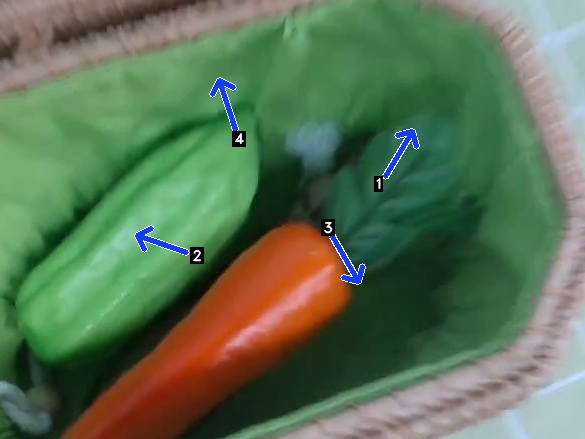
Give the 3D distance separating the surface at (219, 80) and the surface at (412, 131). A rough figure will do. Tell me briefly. About 8 cm, straight-line.
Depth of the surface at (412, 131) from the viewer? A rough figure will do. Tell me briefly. Depth: 35 cm.
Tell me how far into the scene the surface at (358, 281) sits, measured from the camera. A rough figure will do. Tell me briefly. Somewhere near 41 cm.
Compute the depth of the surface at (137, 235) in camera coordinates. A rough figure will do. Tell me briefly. Maybe 36 cm.
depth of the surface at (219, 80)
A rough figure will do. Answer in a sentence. The surface at (219, 80) sits about 34 cm away.
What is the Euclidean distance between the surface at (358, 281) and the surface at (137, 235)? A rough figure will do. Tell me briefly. Straight line: 11 cm.
